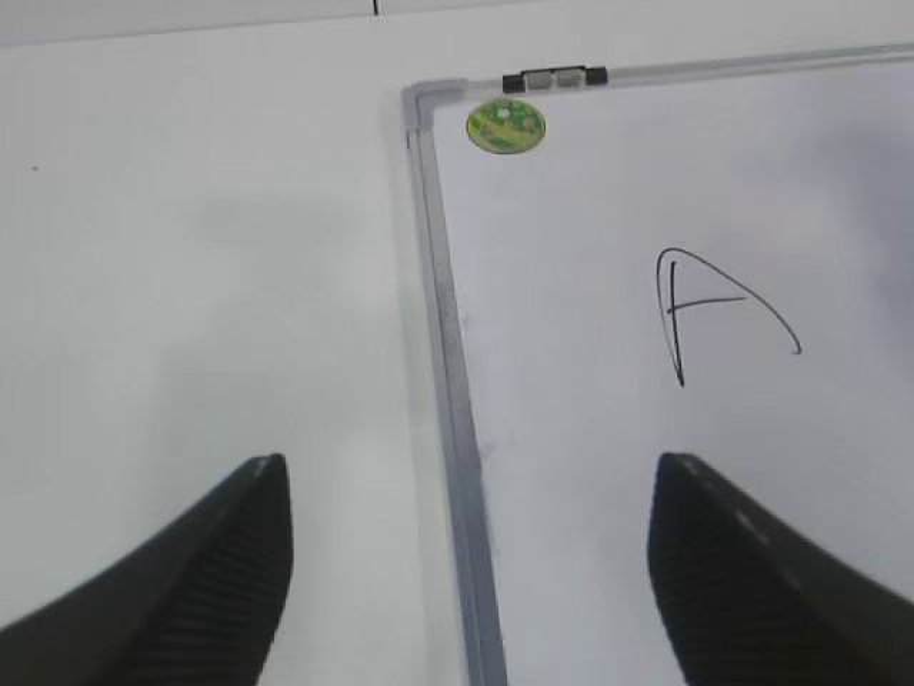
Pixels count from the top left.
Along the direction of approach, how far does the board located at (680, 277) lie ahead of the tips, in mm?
282mm
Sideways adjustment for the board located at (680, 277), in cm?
12.3cm right
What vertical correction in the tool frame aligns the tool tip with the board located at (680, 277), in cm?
4.9cm down
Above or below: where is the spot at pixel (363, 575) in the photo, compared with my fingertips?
below
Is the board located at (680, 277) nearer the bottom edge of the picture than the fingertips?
no
